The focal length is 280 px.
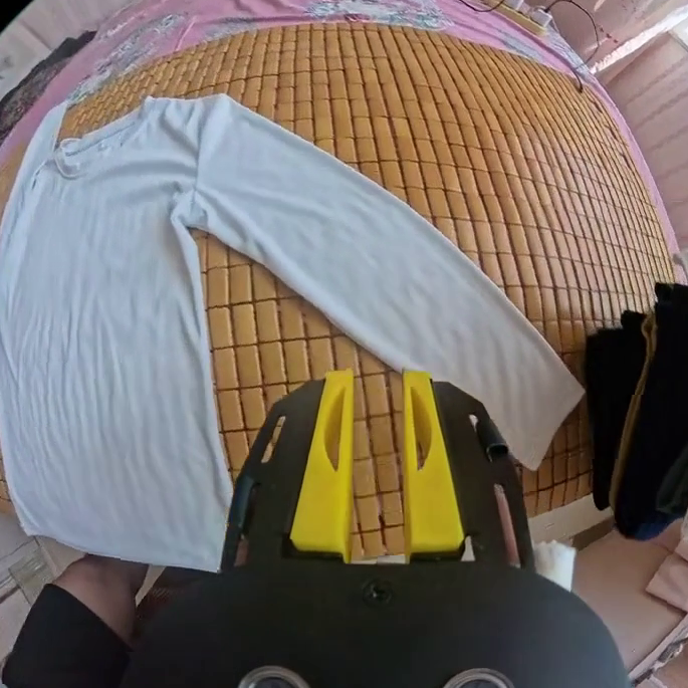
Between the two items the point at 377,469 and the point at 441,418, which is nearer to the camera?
the point at 441,418

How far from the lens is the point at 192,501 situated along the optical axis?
25.5 centimetres

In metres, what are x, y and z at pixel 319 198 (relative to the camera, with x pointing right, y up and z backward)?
(-0.029, 0.158, -0.288)

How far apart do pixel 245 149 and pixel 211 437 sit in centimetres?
33.0

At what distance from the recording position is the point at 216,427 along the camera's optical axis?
26.4 cm

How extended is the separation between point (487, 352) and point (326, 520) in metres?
0.265

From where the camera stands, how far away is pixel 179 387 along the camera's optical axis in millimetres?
265

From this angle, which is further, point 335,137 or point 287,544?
point 335,137

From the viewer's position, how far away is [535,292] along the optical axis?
276 mm

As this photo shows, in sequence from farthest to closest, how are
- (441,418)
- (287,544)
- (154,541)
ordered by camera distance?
(154,541) > (441,418) > (287,544)

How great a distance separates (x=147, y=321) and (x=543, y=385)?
1.471ft

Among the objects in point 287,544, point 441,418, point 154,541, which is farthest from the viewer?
point 154,541

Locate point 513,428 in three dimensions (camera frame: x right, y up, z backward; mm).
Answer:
(186, -91, -264)

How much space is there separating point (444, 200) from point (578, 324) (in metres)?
0.226

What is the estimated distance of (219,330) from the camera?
0.275 meters

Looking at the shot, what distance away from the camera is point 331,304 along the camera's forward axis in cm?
27.4

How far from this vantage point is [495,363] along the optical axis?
0.270 meters

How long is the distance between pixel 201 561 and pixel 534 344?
46.8 centimetres

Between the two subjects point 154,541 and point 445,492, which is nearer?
point 445,492

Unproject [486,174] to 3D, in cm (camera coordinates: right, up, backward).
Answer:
(17.2, 22.0, -29.3)

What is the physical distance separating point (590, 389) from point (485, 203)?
26.3 cm

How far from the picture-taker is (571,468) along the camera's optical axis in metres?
0.257

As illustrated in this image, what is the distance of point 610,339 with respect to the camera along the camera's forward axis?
0.231 meters
